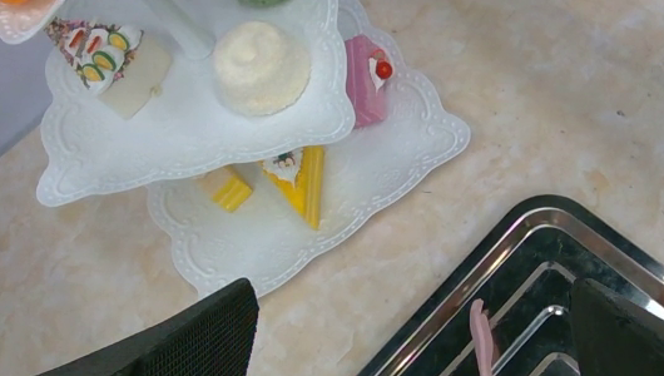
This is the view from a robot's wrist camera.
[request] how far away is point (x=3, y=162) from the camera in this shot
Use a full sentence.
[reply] The distance from the camera to point (x=3, y=162) is 595 mm.
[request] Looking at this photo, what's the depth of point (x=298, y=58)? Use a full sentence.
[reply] The distance between the lens and point (x=298, y=58) is 325 mm.
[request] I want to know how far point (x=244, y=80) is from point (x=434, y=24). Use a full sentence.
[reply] The real-world distance between point (x=244, y=80) and point (x=434, y=24) is approximately 223 mm.
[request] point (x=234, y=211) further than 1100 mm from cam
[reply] no
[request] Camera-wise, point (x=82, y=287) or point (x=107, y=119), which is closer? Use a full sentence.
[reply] Between point (x=82, y=287) and point (x=107, y=119), the lens is nearest to point (x=107, y=119).
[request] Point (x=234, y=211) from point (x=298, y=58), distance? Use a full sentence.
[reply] The segment joining point (x=234, y=211) and point (x=298, y=58) has a length of 179 mm.
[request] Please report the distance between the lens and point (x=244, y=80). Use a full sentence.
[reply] Judging by eye, point (x=244, y=80) is 317 mm from the camera.
